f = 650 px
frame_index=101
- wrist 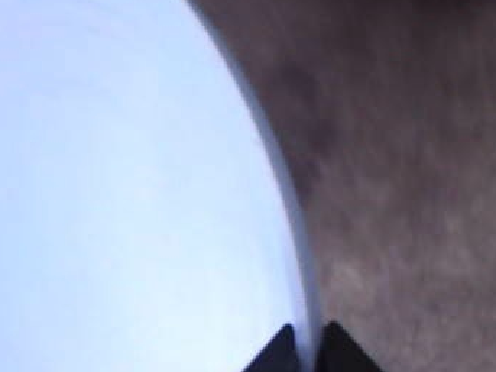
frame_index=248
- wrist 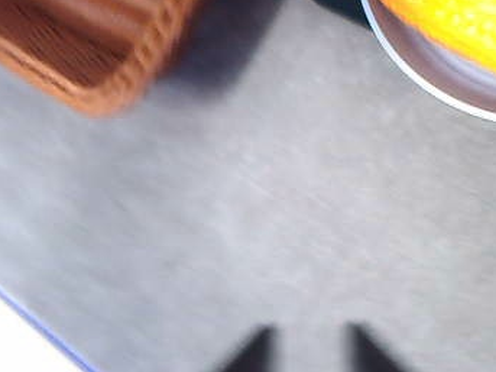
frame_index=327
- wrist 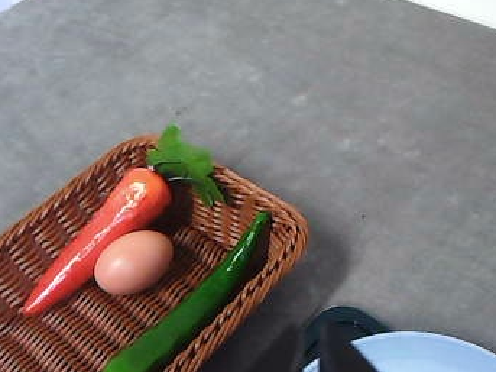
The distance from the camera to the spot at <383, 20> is 0.73 metres.
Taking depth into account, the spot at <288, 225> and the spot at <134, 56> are 0.38 metres apart.
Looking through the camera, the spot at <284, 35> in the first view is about 0.19 metres away.
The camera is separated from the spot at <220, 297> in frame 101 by 0.14 metres.
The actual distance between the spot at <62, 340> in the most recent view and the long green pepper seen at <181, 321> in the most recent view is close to 0.10 metres.
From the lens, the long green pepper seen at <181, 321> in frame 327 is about 0.45 metres away.
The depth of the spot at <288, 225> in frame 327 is 0.47 metres.
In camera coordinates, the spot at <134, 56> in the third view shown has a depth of 0.76 metres.
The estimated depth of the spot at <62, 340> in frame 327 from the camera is 0.50 metres.
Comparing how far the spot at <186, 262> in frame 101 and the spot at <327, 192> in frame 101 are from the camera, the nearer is the spot at <186, 262> in frame 101.
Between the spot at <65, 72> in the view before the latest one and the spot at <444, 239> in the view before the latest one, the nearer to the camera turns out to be the spot at <444, 239> in the view before the latest one.
